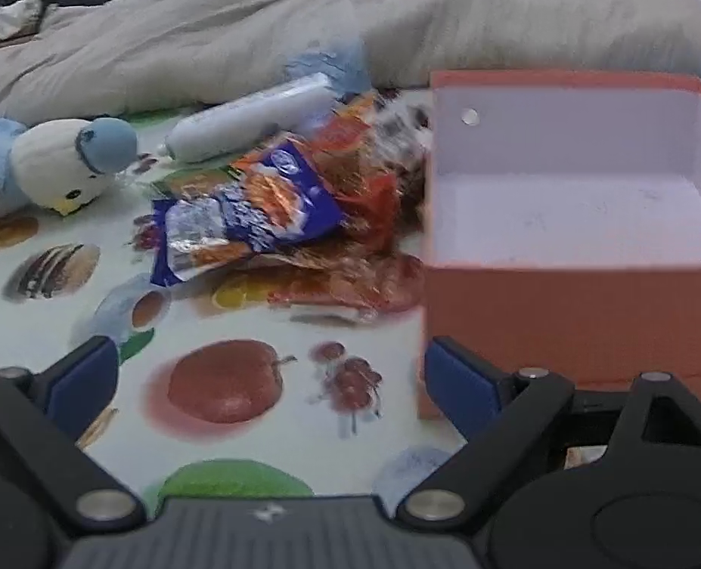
Can you tell me which is farther away, the spot at [174, 344] or the blue-and-purple packet @ [241, 211]?
A: the spot at [174, 344] B: the blue-and-purple packet @ [241, 211]
Answer: B
depth from camera for the spot at [48, 99]
A: 47cm B: 82cm
Answer: B
How far apart, point to point, are the blue-and-purple packet @ [241, 211] and the spot at [151, 51]?
A: 47cm B: 28cm C: 17cm D: 10cm
Answer: A
